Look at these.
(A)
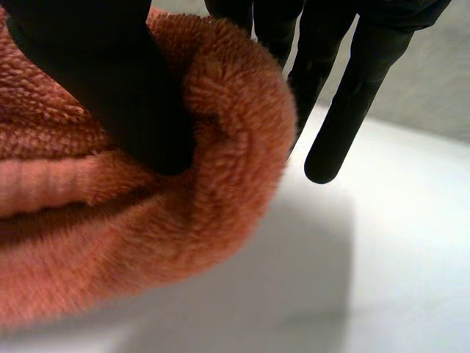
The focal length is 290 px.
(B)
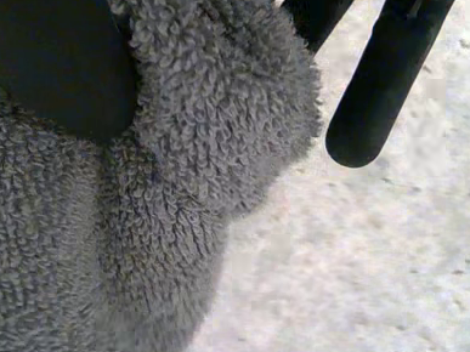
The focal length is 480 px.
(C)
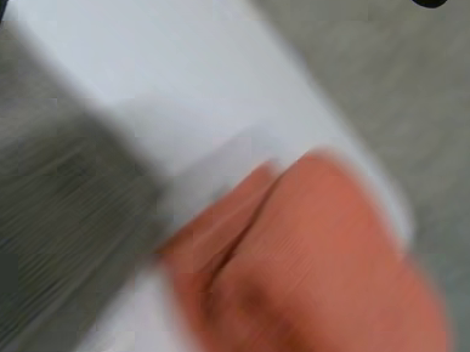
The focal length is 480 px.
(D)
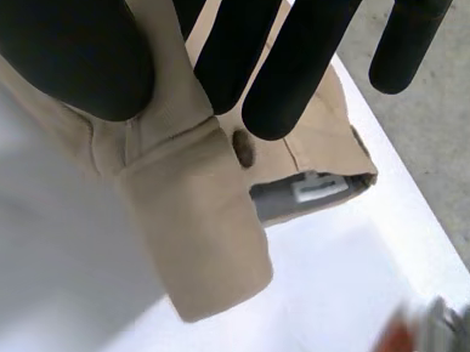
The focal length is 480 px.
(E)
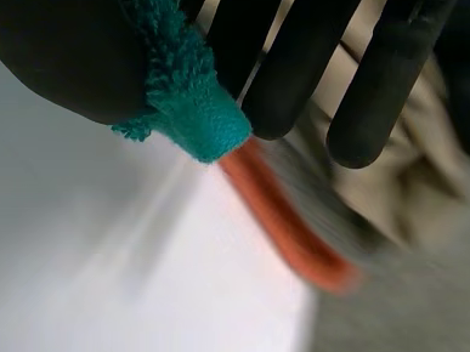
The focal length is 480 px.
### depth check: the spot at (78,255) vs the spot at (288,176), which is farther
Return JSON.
{"answer": "spot at (288,176)"}

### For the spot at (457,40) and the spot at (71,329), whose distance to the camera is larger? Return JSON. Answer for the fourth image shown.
{"answer": "spot at (457,40)"}

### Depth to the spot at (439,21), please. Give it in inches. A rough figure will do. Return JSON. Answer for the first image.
{"answer_in": 18}

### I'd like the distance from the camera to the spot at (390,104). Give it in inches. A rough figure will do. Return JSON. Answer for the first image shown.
{"answer_in": 21}

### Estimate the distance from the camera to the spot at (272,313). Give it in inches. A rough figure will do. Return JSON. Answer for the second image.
{"answer_in": 22}

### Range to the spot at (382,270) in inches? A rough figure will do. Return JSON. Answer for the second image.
{"answer_in": 21}

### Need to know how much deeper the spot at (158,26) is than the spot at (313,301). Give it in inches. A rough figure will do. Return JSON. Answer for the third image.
{"answer_in": 6}

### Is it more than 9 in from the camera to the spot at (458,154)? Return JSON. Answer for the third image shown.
{"answer": true}

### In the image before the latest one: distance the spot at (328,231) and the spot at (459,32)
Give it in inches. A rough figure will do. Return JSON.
{"answer_in": 12}

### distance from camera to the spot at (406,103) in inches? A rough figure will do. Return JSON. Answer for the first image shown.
{"answer_in": 20}

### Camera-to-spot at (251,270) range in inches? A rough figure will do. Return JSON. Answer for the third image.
{"answer_in": 9}

